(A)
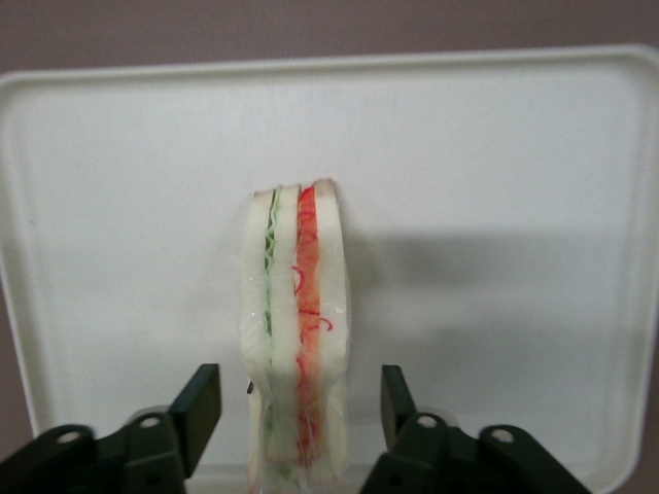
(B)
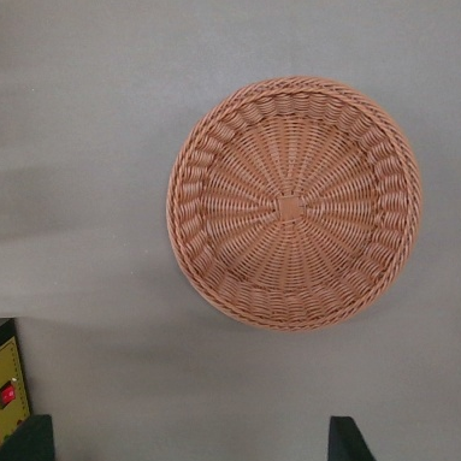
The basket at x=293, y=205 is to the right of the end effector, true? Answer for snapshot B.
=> yep
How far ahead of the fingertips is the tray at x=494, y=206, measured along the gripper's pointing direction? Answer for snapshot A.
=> 72mm
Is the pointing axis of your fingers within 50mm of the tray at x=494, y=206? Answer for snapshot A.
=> nope
